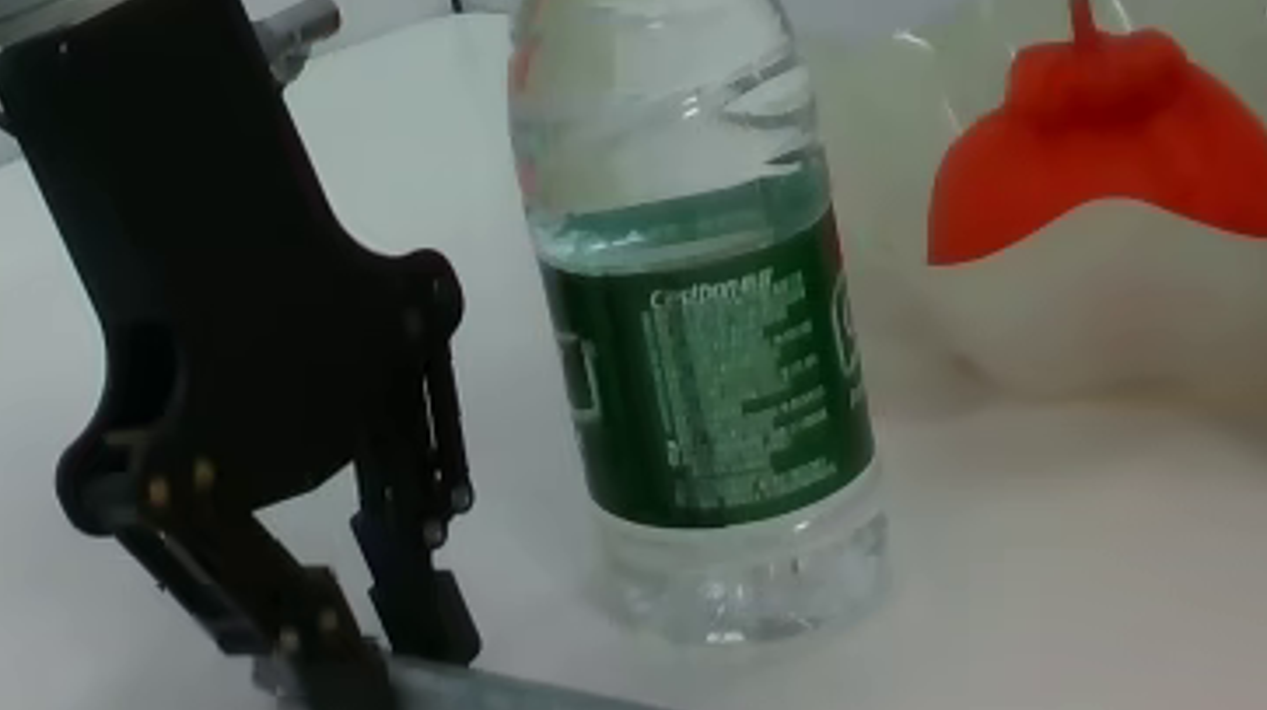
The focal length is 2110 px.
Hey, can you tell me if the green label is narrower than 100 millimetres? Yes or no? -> Yes.
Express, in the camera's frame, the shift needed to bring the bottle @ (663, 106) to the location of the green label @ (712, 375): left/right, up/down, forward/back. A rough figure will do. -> 10 millimetres to the right, 52 millimetres down, 8 millimetres forward.
